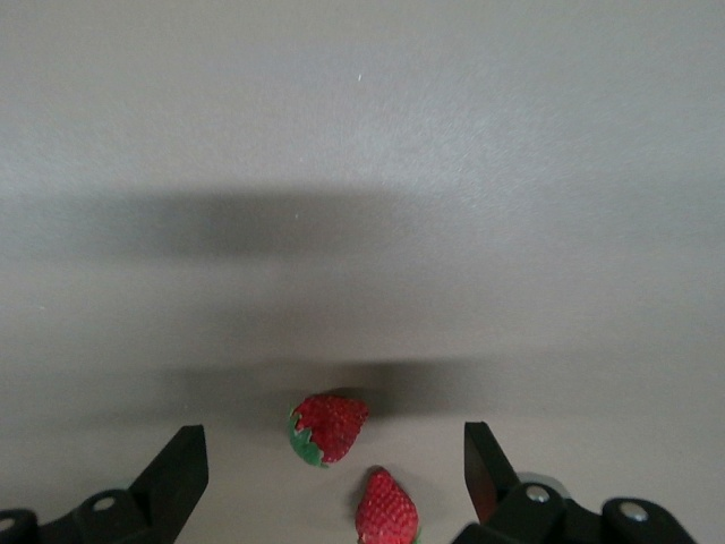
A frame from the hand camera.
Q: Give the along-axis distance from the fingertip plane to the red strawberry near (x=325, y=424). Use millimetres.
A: 35
